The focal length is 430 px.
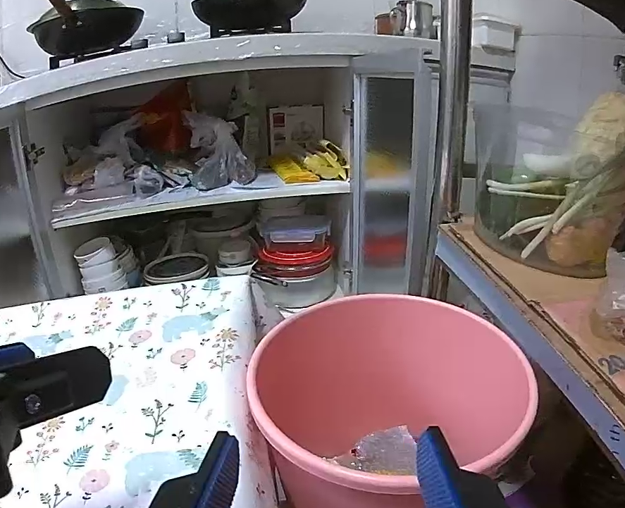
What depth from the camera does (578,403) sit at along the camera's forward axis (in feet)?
0.925

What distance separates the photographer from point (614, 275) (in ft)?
0.989

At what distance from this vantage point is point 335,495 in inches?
9.53

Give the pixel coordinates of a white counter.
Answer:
(213,57)

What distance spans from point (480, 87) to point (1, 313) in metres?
1.051

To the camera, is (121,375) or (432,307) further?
(432,307)

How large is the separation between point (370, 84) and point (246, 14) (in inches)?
16.55

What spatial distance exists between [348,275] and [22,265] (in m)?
0.802

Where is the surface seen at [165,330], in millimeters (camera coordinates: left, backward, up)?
(140, -393, -70)

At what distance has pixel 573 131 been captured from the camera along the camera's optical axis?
36.4cm

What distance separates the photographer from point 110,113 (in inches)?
51.49

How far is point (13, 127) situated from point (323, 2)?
1043 millimetres

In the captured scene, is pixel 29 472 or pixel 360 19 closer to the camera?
pixel 29 472

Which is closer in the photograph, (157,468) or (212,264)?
(157,468)

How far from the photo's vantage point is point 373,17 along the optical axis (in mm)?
1354

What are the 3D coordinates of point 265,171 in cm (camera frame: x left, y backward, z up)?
(13.2, -122.3, 23.7)

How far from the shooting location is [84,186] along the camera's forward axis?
1.049 m

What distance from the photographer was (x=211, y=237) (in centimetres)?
135.1
